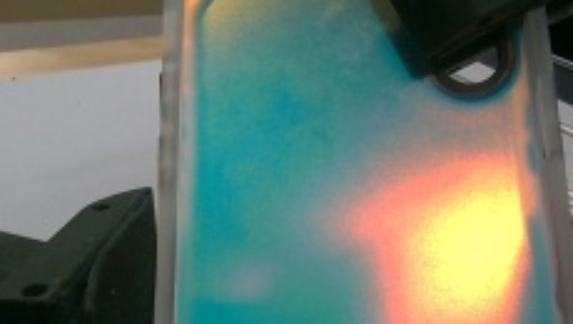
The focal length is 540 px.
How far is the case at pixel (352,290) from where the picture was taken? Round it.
9 centimeters.
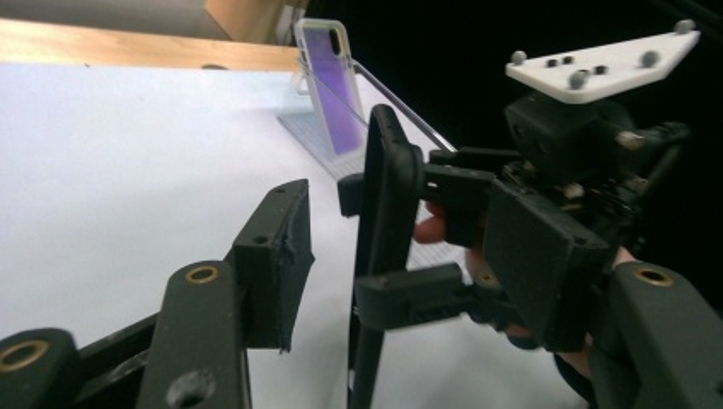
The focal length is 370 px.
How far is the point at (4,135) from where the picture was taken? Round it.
25 centimeters.
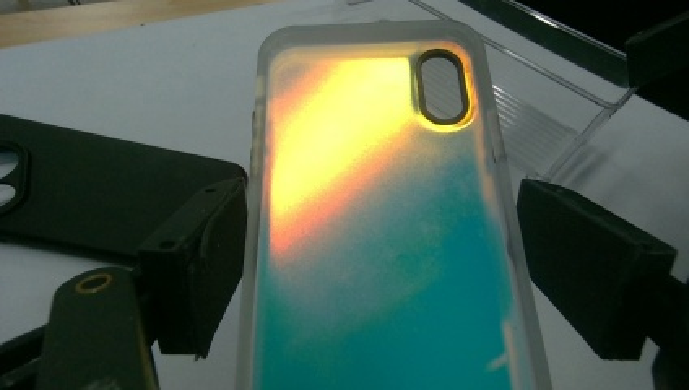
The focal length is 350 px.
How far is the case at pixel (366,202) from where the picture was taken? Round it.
9 centimeters.
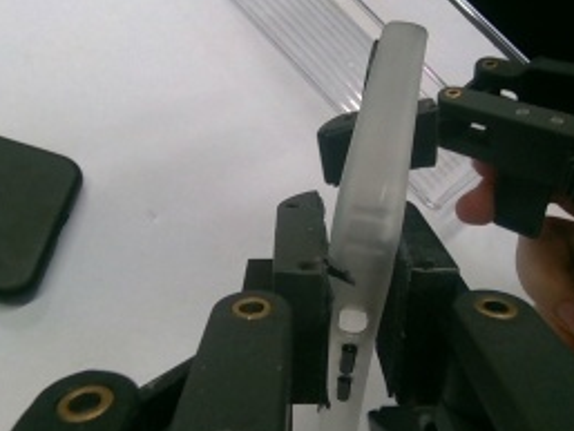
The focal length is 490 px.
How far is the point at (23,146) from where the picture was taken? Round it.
24 centimeters.
